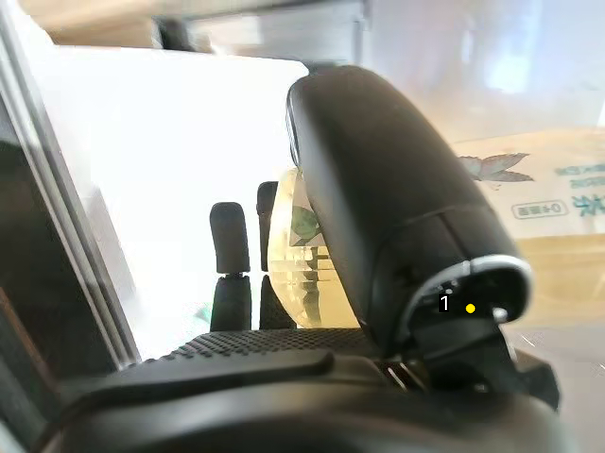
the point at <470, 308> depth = 5.2 centimetres
